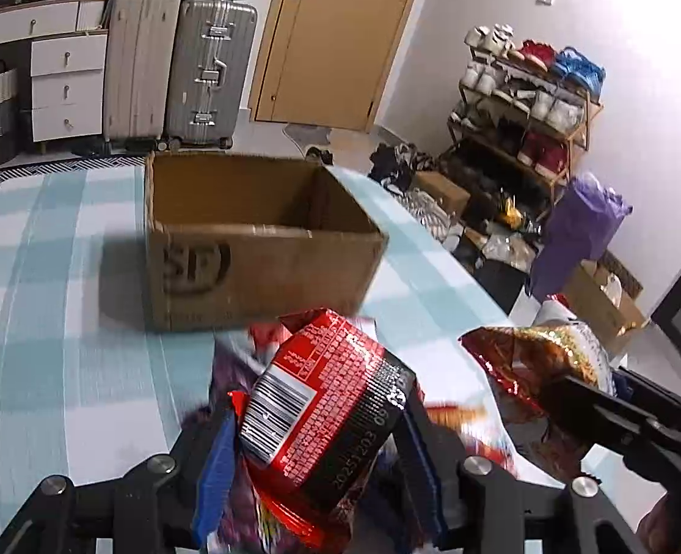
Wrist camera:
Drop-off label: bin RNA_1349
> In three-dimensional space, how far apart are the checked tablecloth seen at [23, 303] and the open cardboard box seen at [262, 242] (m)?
About 0.292m apart.
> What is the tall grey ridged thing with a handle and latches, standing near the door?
It is a hard-shell suitcase.
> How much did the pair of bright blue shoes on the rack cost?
I can't tell from a photo.
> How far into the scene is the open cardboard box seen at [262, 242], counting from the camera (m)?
Close to 0.331m.
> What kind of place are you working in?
I'm in a room in what looks like a home, with a shoe rack along the wall and a closed door at the back.
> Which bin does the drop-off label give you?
The label gives bin RNA_1349.
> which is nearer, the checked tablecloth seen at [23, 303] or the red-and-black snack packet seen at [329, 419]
The closer one is the red-and-black snack packet.
